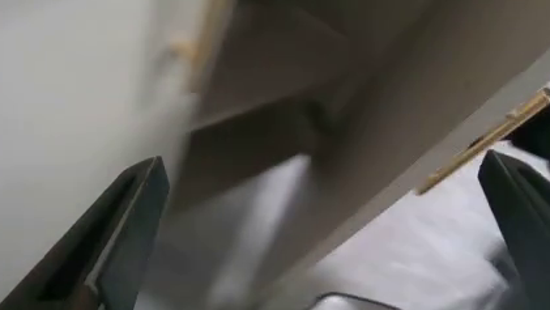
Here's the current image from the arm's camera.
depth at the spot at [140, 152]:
454 mm
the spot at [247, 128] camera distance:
902 mm
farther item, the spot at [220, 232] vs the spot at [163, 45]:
the spot at [220, 232]
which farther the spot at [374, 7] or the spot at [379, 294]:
the spot at [379, 294]
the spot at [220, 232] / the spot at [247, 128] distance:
225 mm
